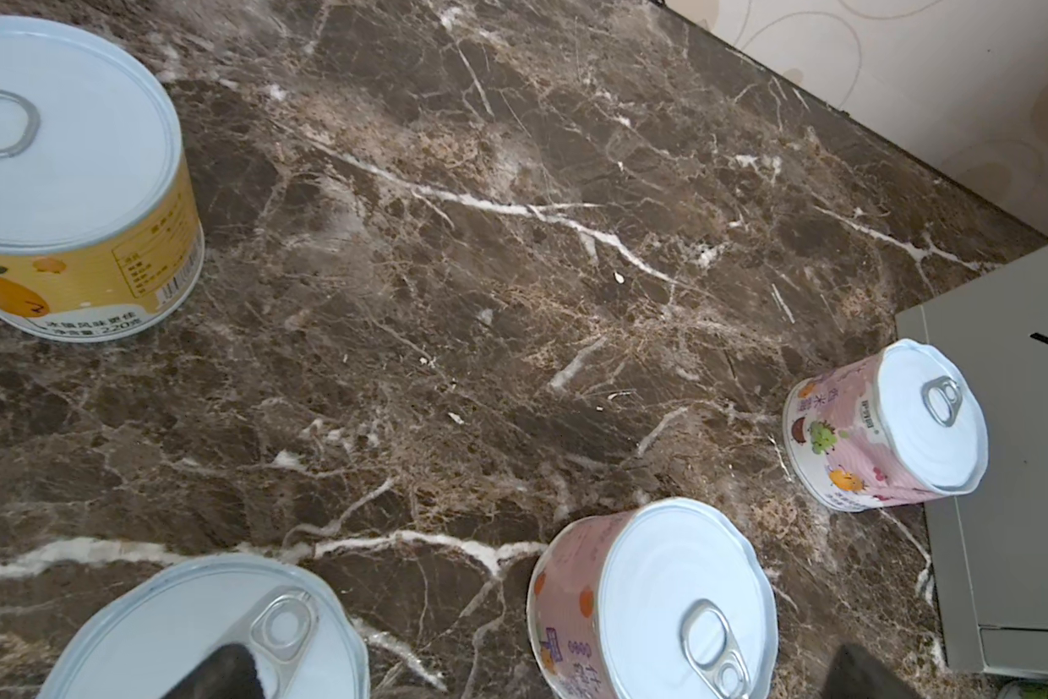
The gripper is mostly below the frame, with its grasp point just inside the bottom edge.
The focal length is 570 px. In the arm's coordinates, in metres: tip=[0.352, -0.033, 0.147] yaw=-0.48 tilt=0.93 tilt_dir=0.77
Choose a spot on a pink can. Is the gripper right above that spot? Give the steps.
Pink can: at (881, 423)
Spot straight below the gripper: (387, 648)
Offset right in the picture ≈ 0.211 m
Offset up in the picture ≈ 0.087 m
Picture right, in the arm's axes = (cos(yaw), sin(yaw)) = (cos(-0.48), sin(-0.48)) = (0.887, -0.462)
Picture up, in the arm's axes = (-sin(yaw), cos(yaw)) = (0.462, 0.887)
Move = offset right · picture right + offset up · picture up = 0.211 · (0.887, -0.462) + 0.087 · (0.462, 0.887) = (0.227, -0.020) m
Goal = tip + move = (0.352, -0.033) + (0.227, -0.020) = (0.579, -0.053) m
Distance to move = √(0.227² + (-0.020)²) = 0.228 m
Lined up (within 0.02 m)? 0.228 ≥ 0.02, so no
